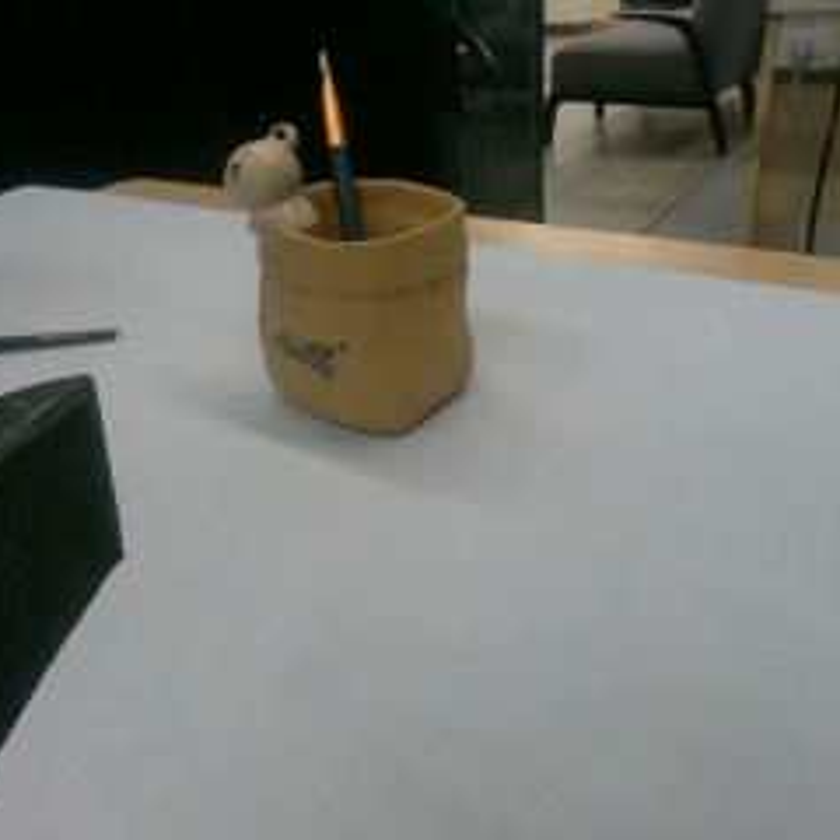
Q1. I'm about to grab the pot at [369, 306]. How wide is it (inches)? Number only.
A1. 3

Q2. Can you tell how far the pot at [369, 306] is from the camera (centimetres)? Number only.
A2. 26

